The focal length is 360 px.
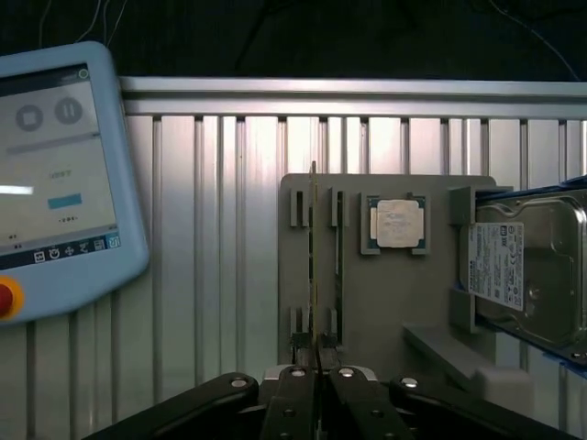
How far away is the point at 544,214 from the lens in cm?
22.7

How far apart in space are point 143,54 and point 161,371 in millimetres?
1125

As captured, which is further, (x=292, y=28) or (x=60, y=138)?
(x=292, y=28)

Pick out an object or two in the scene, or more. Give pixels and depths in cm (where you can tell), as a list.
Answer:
- hard drive [526,266]: 24.3 cm
- blue teach pendant [56,173]: 31.0 cm
- square silver processor [396,224]: 32.8 cm
- ram [314,266]

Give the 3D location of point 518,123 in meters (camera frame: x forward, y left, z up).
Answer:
(0.354, -0.224, 0.100)

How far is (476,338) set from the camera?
1.123ft

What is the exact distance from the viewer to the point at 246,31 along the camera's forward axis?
1.15 metres

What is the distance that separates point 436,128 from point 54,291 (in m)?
0.38

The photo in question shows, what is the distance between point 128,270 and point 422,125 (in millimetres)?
302

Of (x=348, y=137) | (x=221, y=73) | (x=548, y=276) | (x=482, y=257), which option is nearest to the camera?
(x=548, y=276)

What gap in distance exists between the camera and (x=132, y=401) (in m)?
0.34

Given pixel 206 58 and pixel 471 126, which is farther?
pixel 206 58

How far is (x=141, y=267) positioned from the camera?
12.12 inches

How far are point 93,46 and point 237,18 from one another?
986 millimetres

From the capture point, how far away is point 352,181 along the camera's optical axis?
1.119 feet

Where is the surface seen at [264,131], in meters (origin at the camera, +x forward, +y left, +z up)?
(0.347, 0.027, 0.089)

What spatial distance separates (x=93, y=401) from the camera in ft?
1.11

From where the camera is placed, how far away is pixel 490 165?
352 mm
